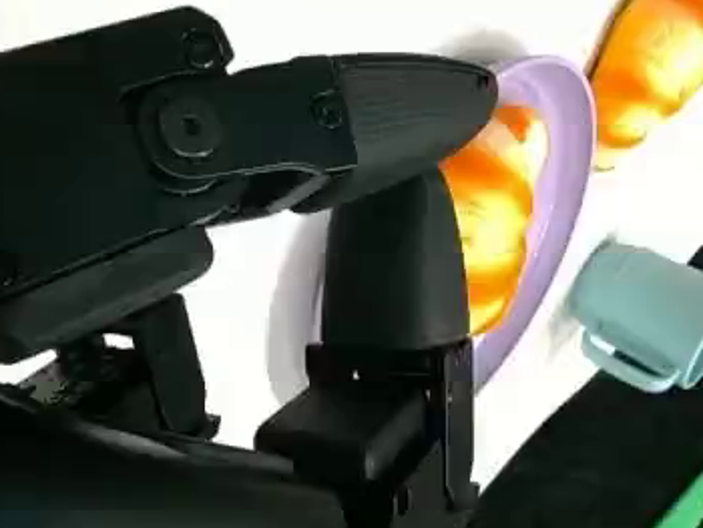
Quick one: depth of the spot at pixel 535,310 in cm? A rough figure will do. Return JSON.
Answer: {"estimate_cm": 44}
Which has more distance from the camera: the spot at pixel 557,33 or the spot at pixel 609,334? Return JSON.
Answer: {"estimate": "spot at pixel 609,334"}
Estimate how far the spot at pixel 697,189 lies from the spot at pixel 475,253 in the physical scene. Use cm. A rough figure will do. Return JSON.
Answer: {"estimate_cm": 46}
Quick one: the spot at pixel 697,189 nearer the lens than the spot at pixel 155,165? Return JSON.
Answer: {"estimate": false}
Tell me the distance between the camera and the spot at pixel 579,360. Use cm. A rough figure will do. Return JSON.
Answer: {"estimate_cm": 64}
